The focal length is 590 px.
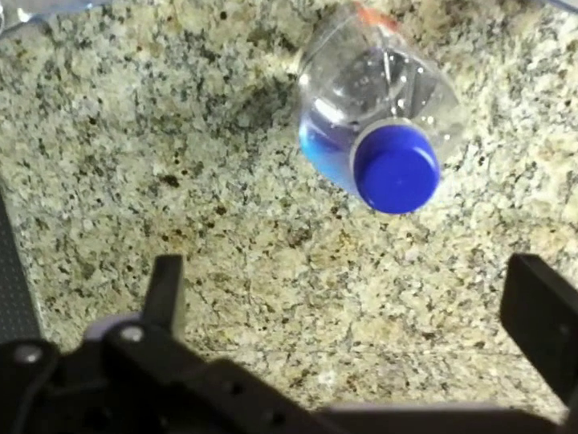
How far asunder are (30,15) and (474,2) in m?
0.25

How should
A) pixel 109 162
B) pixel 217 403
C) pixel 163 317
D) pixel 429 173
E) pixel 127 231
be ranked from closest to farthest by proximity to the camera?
pixel 217 403 → pixel 163 317 → pixel 429 173 → pixel 109 162 → pixel 127 231

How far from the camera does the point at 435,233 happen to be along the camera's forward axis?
1.429 feet

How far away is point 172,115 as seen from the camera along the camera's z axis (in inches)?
15.53

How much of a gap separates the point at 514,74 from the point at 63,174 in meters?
0.31

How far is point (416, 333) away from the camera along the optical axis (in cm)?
47.9

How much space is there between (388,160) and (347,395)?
0.34m

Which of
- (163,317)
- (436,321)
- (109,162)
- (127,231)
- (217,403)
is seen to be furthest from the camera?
(436,321)

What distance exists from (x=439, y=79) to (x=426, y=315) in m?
0.26

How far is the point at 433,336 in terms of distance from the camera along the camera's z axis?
481 millimetres

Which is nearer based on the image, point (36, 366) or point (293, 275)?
point (36, 366)

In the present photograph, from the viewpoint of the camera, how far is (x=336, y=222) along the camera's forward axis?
432 millimetres

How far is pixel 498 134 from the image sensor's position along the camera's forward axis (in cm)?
39.9

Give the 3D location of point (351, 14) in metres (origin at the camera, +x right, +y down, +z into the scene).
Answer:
(0.035, -0.117, 0.345)

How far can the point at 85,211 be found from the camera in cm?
43.0

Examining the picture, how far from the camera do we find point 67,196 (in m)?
0.42

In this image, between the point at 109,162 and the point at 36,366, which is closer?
the point at 36,366

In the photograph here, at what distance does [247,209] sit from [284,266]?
5.6 cm

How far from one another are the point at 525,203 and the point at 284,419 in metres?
0.38

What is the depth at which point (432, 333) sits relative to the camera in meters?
0.48

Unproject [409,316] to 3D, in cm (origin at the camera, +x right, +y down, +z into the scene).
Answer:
(9.4, 7.8, 47.1)

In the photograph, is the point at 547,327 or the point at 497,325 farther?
the point at 497,325

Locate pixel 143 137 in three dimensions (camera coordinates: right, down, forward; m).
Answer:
(-0.101, -0.055, 0.401)
